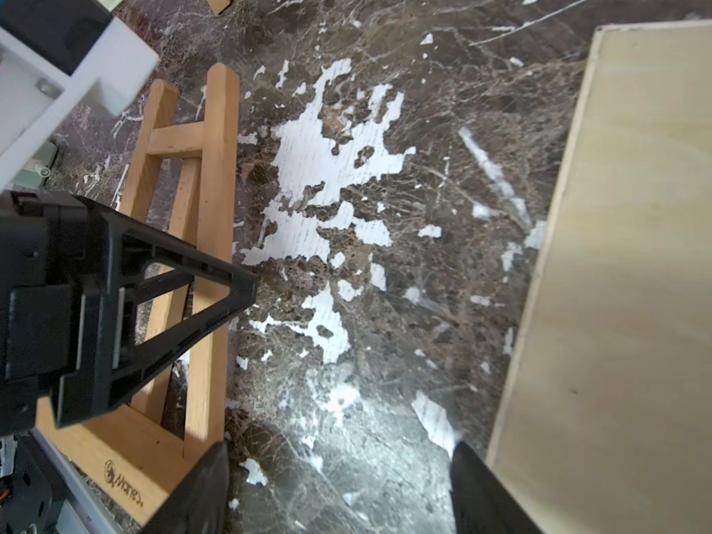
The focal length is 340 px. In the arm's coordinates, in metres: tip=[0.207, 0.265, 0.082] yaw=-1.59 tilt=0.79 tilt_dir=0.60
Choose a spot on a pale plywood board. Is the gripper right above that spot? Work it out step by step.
Pale plywood board: at (664, 417)
Where the gripper would land: (421, 367)
Error right in the image ≈ 0.085 m
Error up in the image ≈ -0.005 m
Image right, in the arm's axes = (cos(yaw), sin(yaw)) = (cos(-1.59), sin(-1.59)) = (-0.019, -1.000)
Image up, in the arm's axes = (-sin(yaw), cos(yaw)) = (1.000, -0.019)
Move = error right × image right + error up × image up = 0.085 × (-0.019, -1.000) + (-0.005) × (1.000, -0.019) = (-0.007, -0.085) m
New position = tip + move = (0.207, 0.265) + (-0.007, -0.085) = (0.200, 0.180) m
Length of the move = √((-0.007)² + (-0.085)²) = 0.085 m
Lined up (within 0.02 m)? 0.085 ≥ 0.02, so no
